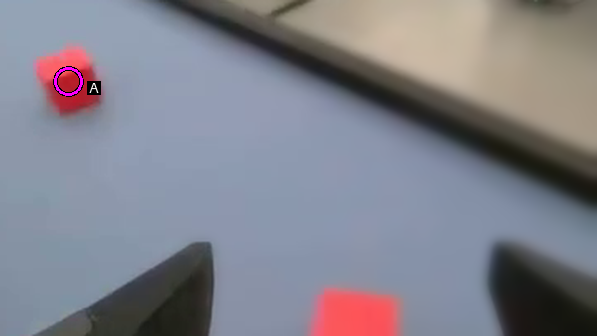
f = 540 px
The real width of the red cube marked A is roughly 3 cm.
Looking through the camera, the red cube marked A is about 34 cm away.
